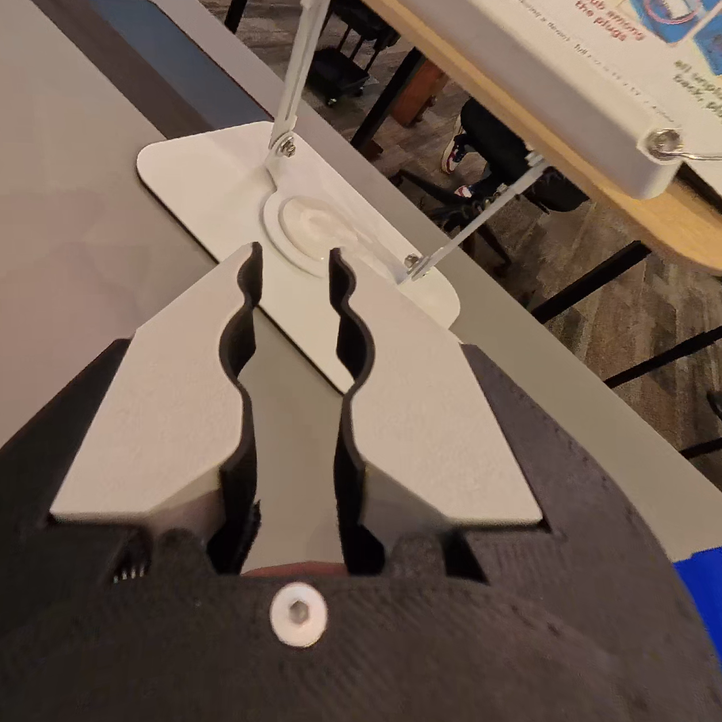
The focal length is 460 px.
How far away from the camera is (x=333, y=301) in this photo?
0.129m

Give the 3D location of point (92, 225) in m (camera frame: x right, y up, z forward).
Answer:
(-0.147, 0.075, 0.228)

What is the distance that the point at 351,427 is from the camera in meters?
0.079

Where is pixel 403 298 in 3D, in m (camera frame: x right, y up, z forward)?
(0.009, 0.016, 0.110)

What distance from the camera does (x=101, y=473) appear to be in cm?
6.6

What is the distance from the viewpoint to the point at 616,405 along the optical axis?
0.431 metres

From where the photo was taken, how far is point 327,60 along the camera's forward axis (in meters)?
2.171

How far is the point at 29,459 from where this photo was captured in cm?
6.7

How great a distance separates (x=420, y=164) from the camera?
7.726 feet

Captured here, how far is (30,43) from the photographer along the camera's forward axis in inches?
10.34

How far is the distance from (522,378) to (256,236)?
8.93 inches

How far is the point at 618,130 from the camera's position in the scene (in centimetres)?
17.1

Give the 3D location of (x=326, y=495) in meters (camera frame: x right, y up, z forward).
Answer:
(-0.019, -0.062, 0.235)

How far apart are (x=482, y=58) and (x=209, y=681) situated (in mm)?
213
